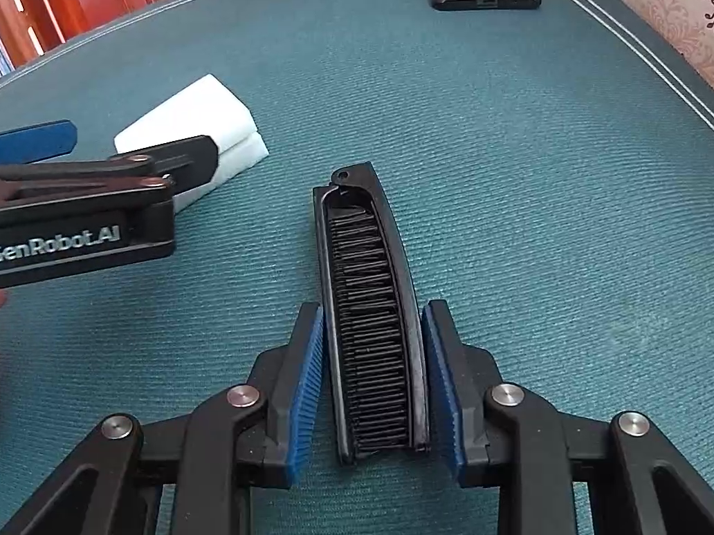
Width-wise, the black folding comb comes in at 1 in.
The camera is separated from the black folding comb by 5 in.
